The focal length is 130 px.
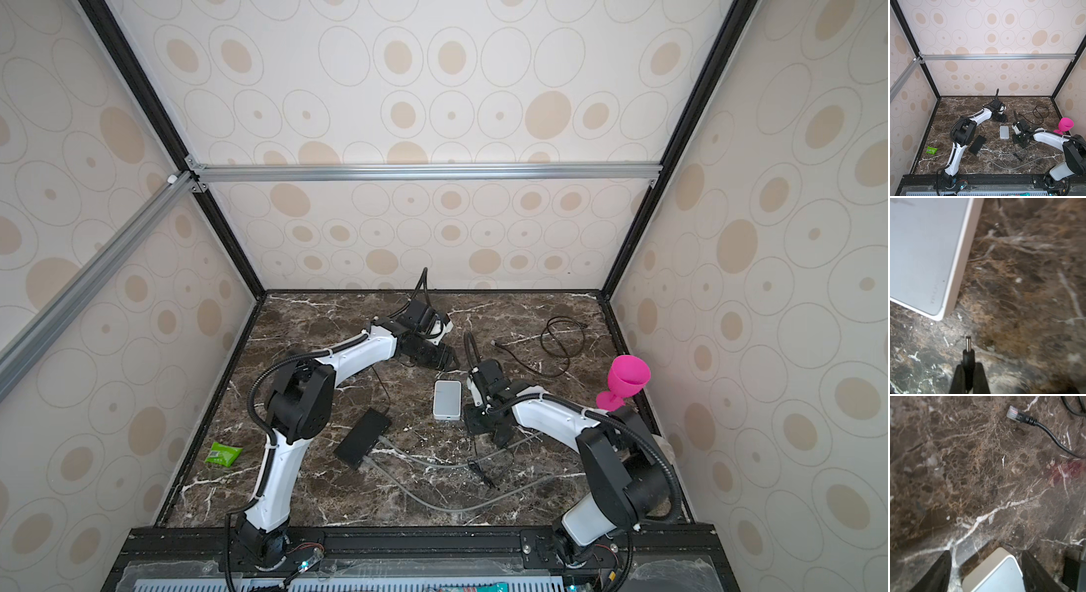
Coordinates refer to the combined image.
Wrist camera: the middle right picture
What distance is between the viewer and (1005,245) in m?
0.102

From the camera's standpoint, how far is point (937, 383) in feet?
0.420

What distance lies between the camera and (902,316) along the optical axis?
122 millimetres

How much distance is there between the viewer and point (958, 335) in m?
0.117

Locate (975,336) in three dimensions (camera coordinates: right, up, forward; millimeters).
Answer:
(-12, -34, 115)

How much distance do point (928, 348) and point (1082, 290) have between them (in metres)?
0.136

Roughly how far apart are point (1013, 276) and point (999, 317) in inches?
1.29

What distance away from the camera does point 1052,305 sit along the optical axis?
4.12 inches

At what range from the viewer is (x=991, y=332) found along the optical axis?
0.113 meters

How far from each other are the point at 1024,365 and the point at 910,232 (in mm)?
132

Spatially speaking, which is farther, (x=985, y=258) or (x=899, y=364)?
(x=899, y=364)

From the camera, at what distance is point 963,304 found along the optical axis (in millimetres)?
112

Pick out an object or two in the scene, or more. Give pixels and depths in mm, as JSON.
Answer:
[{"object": "plug", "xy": [969, 352], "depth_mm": 87}]

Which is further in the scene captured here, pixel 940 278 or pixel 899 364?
pixel 899 364

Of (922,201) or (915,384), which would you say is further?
(915,384)

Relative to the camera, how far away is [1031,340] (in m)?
0.110

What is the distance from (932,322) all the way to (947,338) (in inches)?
0.76

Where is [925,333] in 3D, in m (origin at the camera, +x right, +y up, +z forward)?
(-0.062, -0.035, 0.121)
